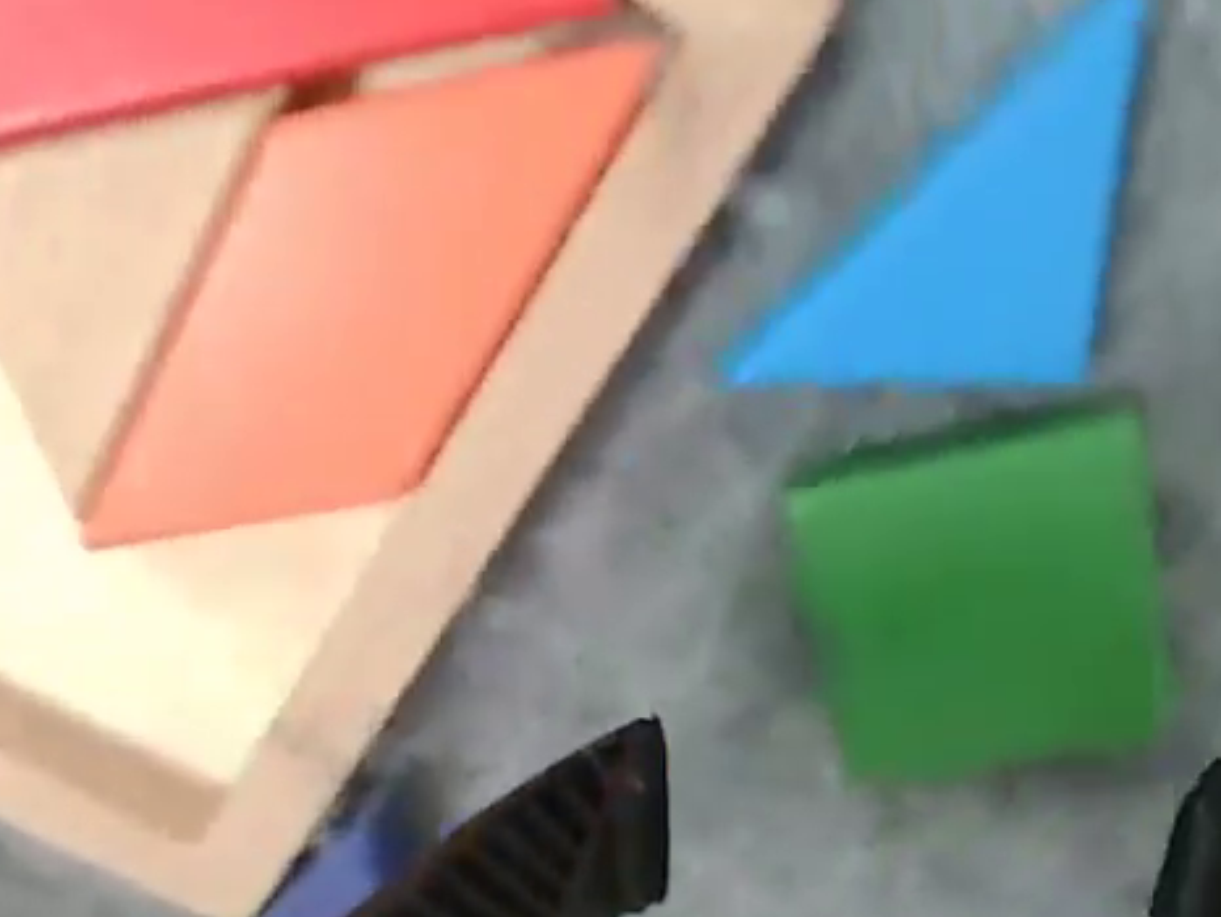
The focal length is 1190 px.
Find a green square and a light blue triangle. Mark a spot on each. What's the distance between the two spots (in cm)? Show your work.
Green square: at (981, 588), depth ≈ 12.1 cm
Light blue triangle: at (970, 247), depth ≈ 10.5 cm
Difference in the image plane ≈ 3.1 cm
Depth difference = 12.1 − 10.5 = 1.6 cm
Distance = √(difference in the image plane² + depth difference²) = √(3.1² + 1.6²) = 3.5 cm
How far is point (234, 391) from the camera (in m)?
0.114
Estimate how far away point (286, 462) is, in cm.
11.7
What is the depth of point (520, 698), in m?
0.135
